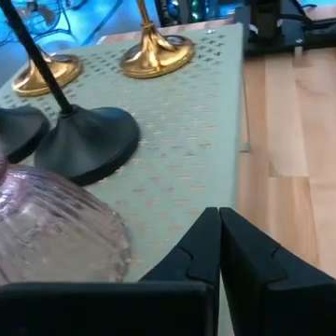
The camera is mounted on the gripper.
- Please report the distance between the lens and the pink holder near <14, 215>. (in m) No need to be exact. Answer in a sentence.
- Seen from the camera, the pink holder near <14, 215> lies at a depth of 0.12 m.
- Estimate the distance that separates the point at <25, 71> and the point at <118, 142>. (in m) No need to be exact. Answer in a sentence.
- The 3D distance between the point at <25, 71> and the point at <118, 142> comes to 0.18 m.
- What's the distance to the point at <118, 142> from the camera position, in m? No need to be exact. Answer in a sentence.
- Seen from the camera, the point at <118, 142> lies at a depth of 0.18 m.
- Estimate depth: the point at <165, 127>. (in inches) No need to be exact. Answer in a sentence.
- From the lens, the point at <165, 127> is about 8 in away.
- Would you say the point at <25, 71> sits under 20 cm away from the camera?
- no
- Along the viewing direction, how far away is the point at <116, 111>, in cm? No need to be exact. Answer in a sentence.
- In this image, the depth of the point at <116, 111> is roughly 21 cm.
